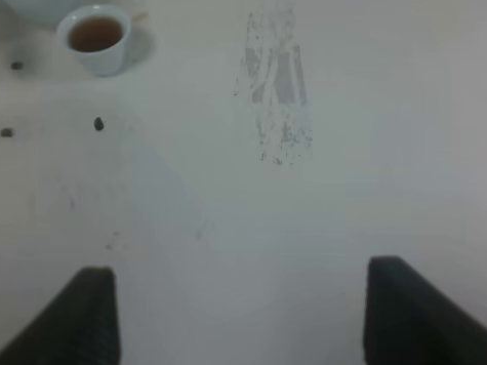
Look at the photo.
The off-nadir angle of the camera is 34°.
